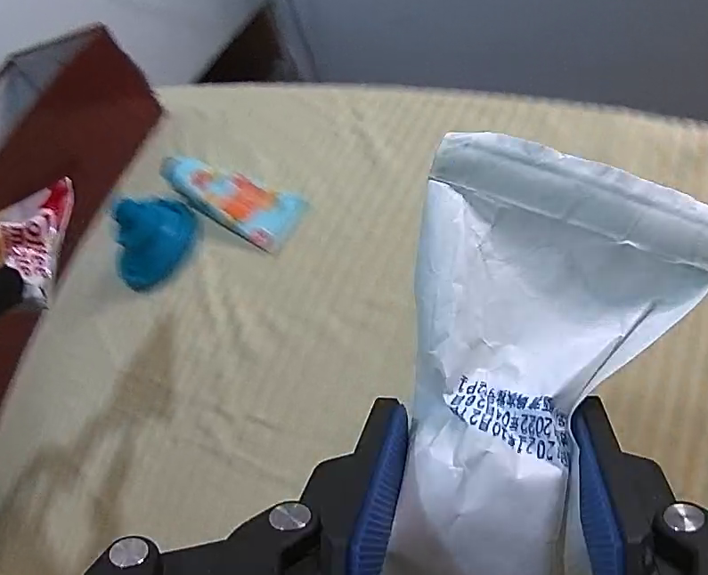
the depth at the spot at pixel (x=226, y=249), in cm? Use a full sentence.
The spot at pixel (x=226, y=249) appears at a camera distance of 31.4 cm.

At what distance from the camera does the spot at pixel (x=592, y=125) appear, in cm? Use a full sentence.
Along the camera's viewing axis, the spot at pixel (x=592, y=125) is 26.6 cm out.

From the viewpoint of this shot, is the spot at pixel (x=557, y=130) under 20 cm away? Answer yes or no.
No.

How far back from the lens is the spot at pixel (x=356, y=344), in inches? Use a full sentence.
In camera coordinates, the spot at pixel (x=356, y=344) has a depth of 9.9 in.

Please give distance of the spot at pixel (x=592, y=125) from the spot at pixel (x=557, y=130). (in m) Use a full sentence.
Between the spot at pixel (x=592, y=125) and the spot at pixel (x=557, y=130), the distance is 0.019 m.

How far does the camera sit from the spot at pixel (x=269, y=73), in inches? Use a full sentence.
From where the picture was taken, the spot at pixel (x=269, y=73) is about 33.0 in away.

